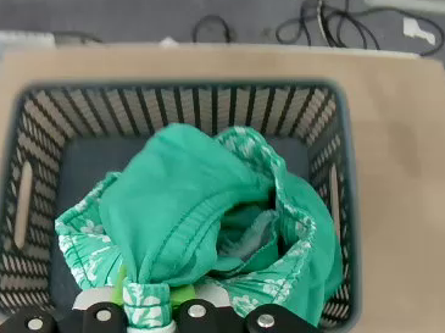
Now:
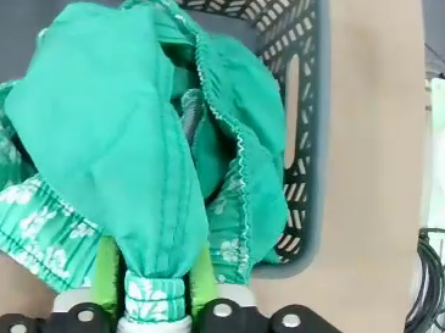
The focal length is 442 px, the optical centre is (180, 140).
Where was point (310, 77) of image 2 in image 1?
[343, 182]
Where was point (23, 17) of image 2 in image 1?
[120, 159]
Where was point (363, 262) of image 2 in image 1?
[422, 322]
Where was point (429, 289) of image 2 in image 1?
out of view
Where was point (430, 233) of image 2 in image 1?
out of view
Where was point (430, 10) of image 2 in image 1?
out of view
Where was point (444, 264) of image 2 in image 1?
out of view
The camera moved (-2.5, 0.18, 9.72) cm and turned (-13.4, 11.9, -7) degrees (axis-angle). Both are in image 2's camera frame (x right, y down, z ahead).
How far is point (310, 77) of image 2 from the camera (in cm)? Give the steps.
Match in image 1: (343, 182)
Lens distortion: too large to triangulate
Estimated depth ≈ 28.1 cm
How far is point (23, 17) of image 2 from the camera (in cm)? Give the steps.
Match in image 1: (120, 159)
Lens distortion: too large to triangulate
Estimated depth ≈ 36.2 cm
